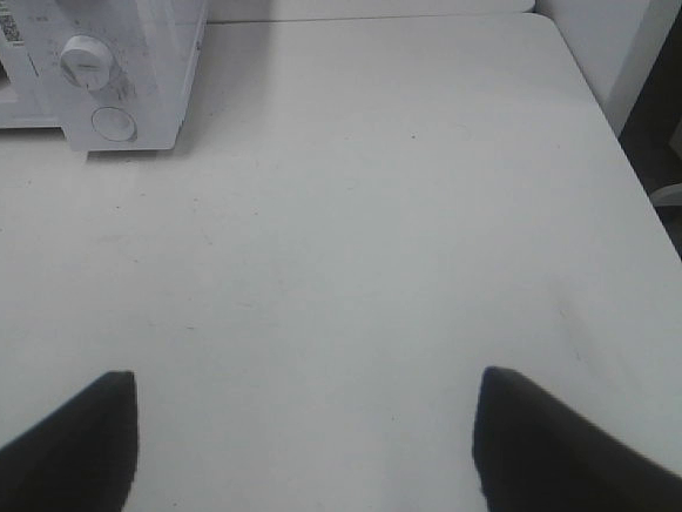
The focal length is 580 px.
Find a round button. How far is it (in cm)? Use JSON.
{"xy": [114, 123], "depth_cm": 49.9}
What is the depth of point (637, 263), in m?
0.449
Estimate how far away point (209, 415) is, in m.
0.382
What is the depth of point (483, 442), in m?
0.117
